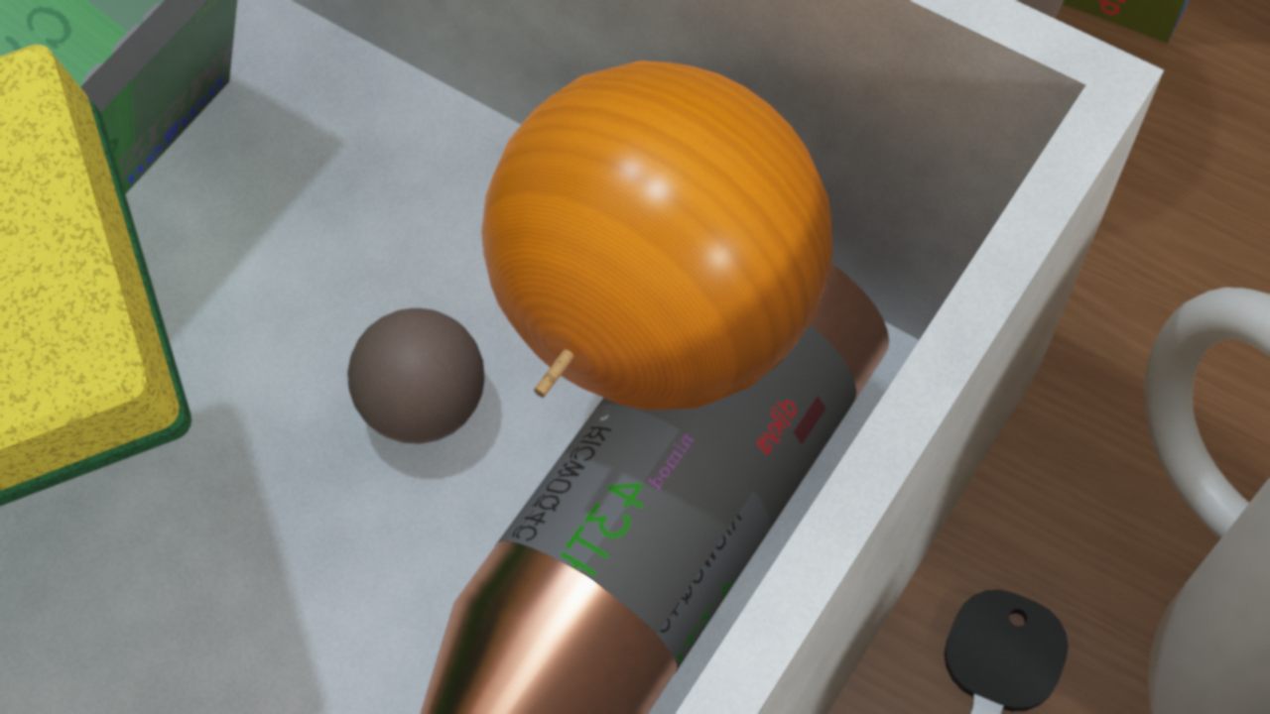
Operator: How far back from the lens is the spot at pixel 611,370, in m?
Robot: ~0.315 metres
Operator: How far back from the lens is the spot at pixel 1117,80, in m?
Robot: ~0.300 metres
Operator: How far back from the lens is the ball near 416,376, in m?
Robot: ~0.375 metres
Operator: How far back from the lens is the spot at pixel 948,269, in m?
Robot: ~0.376 metres
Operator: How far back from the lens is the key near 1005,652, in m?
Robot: ~0.372 metres
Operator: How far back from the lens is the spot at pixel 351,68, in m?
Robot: ~0.451 metres
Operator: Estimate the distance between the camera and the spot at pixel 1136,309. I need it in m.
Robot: ~0.414 metres
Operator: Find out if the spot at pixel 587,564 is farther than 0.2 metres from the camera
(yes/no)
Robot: yes
